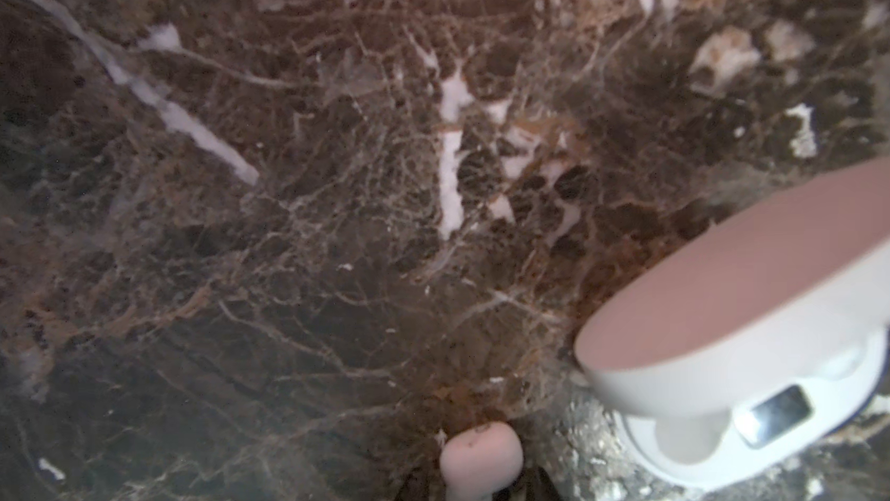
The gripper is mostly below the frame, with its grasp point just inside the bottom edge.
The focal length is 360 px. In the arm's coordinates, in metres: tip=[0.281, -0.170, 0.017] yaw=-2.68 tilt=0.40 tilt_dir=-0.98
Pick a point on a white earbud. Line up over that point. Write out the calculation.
White earbud: at (480, 464)
Spot straight below the gripper: (470, 488)
Gap right in the image ≈ 0.003 m
Gap up in the image ≈ 0.006 m
Image right, in the arm's axes = (cos(yaw), sin(yaw)) = (cos(-2.68), sin(-2.68)) = (-0.895, -0.445)
Image up, in the arm's axes = (-sin(yaw), cos(yaw)) = (0.445, -0.895)
Move = gap right × image right + gap up × image up = 0.003 × (-0.895, -0.445) + 0.006 × (0.445, -0.895) = (0.000, -0.007) m
New position = tip + move = (0.281, -0.170) + (0.000, -0.007) = (0.281, -0.177) m
Distance to move = √(0.000² + (-0.007)²) = 0.007 m
Lined up to begin with (within 0.02 m)? 0.007 < 0.02, so yes
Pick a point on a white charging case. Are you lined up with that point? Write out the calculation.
White charging case: at (745, 416)
Spot straight below the gripper: (470, 488)
Gap right in the image ≈ 0.061 m
Gap up in the image ≈ 0.024 m
Image right, in the arm's axes = (cos(yaw), sin(yaw)) = (cos(-2.68), sin(-2.68)) = (-0.895, -0.445)
Image up, in the arm's axes = (-sin(yaw), cos(yaw)) = (0.445, -0.895)
Move = gap right × image right + gap up × image up = 0.061 × (-0.895, -0.445) + 0.024 × (0.445, -0.895) = (-0.044, -0.049) m
New position = tip + move = (0.281, -0.170) + (-0.044, -0.049) = (0.237, -0.219) m
Distance to move = √((-0.044)² + (-0.049)²) = 0.066 m
Lined up (within 0.02 m)? 0.066 ≥ 0.02, so no
